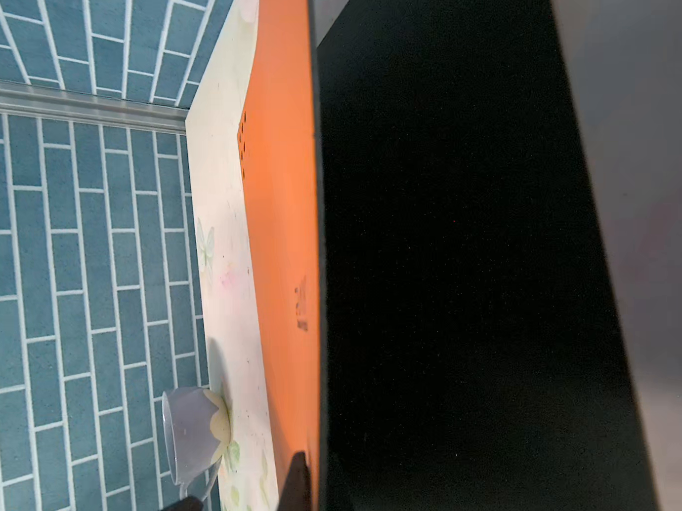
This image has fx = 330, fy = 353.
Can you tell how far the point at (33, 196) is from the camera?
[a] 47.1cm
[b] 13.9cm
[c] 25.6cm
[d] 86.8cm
[a]
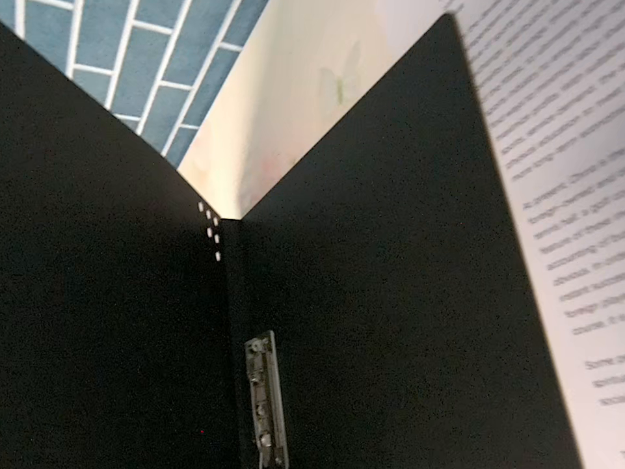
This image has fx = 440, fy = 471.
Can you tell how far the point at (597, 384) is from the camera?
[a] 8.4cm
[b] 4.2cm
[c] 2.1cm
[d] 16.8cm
[d]
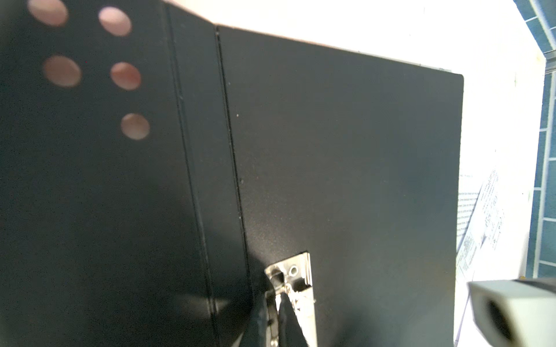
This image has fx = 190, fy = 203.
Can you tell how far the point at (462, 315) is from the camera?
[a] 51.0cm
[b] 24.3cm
[b]
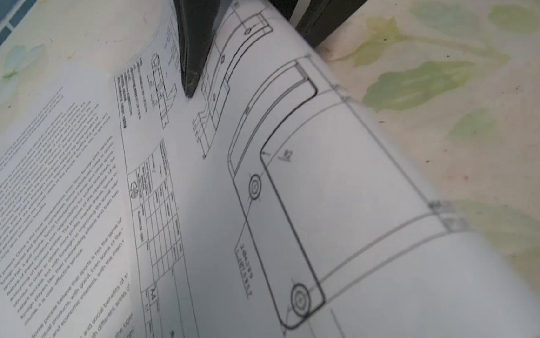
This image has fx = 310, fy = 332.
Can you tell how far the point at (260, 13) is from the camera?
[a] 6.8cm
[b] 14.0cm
[b]
